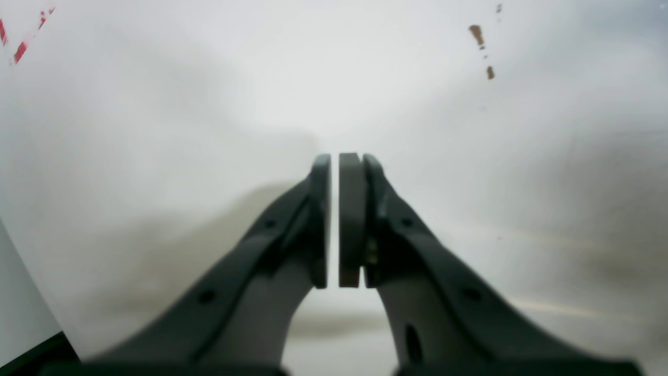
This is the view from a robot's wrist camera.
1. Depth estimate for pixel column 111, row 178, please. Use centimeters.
26.2 cm
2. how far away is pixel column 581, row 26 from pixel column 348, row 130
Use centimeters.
10.4 cm
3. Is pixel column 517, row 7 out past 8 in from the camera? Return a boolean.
False
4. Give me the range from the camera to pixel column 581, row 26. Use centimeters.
11.5 cm
